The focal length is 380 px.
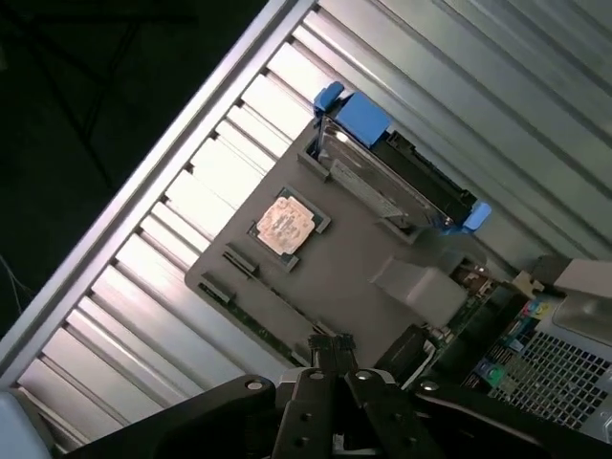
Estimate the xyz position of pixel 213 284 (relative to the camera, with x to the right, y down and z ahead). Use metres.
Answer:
(-0.082, 0.045, 0.340)

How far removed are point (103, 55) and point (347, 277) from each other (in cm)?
118.6

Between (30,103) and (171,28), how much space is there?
0.505 meters

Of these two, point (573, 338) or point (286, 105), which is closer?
point (573, 338)

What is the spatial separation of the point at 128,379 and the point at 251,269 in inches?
6.84

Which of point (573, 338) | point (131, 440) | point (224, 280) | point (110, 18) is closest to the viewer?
point (131, 440)

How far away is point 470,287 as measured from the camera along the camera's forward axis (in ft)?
0.988

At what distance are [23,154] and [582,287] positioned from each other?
4.736 feet

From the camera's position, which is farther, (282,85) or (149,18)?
(149,18)

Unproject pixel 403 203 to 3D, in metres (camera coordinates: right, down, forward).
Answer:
(0.062, -0.020, 0.237)

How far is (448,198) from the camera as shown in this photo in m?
0.212

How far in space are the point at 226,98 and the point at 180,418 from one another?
335 mm

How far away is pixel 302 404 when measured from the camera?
9.0 cm

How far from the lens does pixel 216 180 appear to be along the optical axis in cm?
36.7

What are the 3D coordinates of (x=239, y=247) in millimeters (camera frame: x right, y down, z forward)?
(-62, 12, 358)

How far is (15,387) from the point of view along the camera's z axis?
14.74 inches

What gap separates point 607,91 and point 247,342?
0.428 m

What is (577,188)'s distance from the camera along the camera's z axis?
0.365m

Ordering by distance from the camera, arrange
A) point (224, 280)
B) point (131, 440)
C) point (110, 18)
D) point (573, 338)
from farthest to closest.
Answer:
1. point (110, 18)
2. point (224, 280)
3. point (573, 338)
4. point (131, 440)

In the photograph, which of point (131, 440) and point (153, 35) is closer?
point (131, 440)

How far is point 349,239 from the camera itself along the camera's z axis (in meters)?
0.358

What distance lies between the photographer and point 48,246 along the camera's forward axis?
1.187m

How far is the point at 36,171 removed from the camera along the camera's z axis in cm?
117.3
